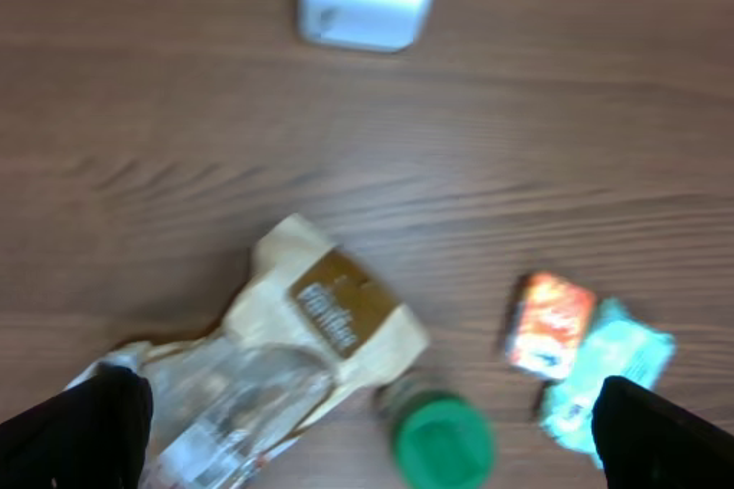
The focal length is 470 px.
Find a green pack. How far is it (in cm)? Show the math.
Location: (628, 351)
Opposite edges: (563, 446), (640, 323)
Size in pixels = √((640 − 563)² + (446 − 323)²) = 145 px
Actual size ≈ 11.9 cm
Depth = focal length × actual size / size in pixels = 470 × 11.9 / 145 = 38.6 cm
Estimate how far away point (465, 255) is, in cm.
39.5
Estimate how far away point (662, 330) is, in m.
0.416
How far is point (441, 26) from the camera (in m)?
0.405
